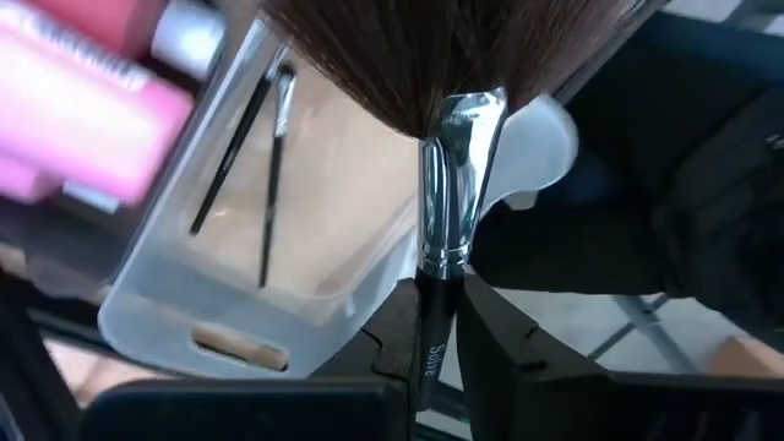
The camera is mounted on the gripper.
How far away does the large brush sit from the point where this was shot? -> 2.8 inches from the camera.
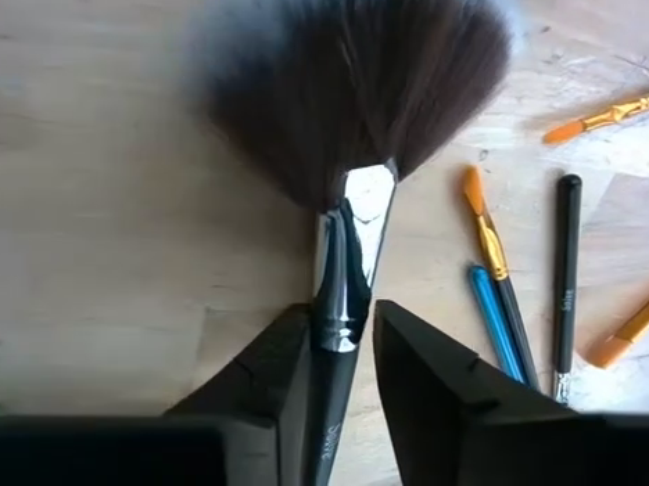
How far away does the large brush at (x=355, y=71) sit from the point where this was shot? -> 3.1 inches from the camera.
